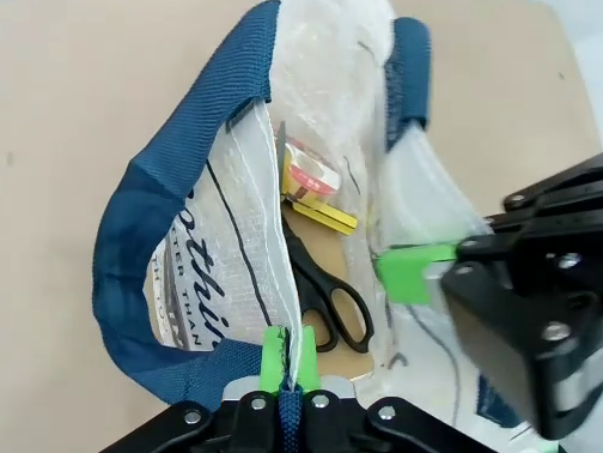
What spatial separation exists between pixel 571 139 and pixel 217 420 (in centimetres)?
69.1

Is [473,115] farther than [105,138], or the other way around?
[473,115]

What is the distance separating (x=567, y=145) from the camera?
0.583 metres

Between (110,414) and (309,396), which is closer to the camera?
(309,396)

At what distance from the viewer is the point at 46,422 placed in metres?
0.300

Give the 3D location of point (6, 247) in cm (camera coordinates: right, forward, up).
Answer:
(-25.4, 31.4, -1.8)

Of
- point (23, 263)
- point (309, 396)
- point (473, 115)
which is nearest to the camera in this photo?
point (309, 396)

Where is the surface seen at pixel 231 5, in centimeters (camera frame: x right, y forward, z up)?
(-7.5, 42.5, 24.0)

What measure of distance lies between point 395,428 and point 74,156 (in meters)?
0.358

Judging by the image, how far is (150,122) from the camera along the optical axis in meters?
0.377

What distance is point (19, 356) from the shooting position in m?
0.302

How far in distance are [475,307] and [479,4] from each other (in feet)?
2.020

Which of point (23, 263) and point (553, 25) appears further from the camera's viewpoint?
point (553, 25)

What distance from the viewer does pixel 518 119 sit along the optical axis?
1.786ft

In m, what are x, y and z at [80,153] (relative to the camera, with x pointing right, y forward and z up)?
(-0.197, 0.350, 0.065)

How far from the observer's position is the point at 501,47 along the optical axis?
0.558m

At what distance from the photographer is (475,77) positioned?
0.527 meters

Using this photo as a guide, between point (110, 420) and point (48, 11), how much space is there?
0.401 metres

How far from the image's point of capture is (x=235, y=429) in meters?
0.092

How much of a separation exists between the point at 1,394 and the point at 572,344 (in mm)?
397

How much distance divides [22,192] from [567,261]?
1.278ft

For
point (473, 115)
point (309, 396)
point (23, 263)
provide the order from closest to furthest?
1. point (309, 396)
2. point (23, 263)
3. point (473, 115)

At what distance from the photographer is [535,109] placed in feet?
1.846
